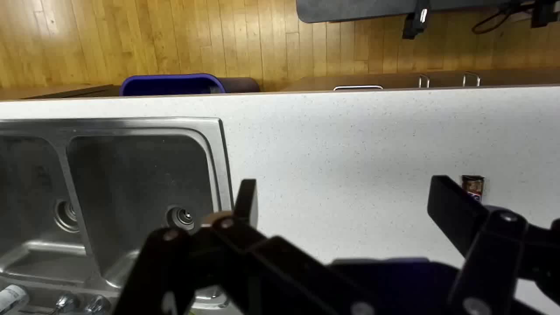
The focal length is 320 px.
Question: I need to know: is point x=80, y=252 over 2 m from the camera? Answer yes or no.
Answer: No

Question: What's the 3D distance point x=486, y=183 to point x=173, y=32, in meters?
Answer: 1.423 m

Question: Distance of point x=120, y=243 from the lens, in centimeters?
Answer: 90.9 cm

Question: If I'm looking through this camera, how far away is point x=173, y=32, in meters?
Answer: 1.498 m

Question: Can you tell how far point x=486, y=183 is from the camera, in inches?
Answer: 22.1 in

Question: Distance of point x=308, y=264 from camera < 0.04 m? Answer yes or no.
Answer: No

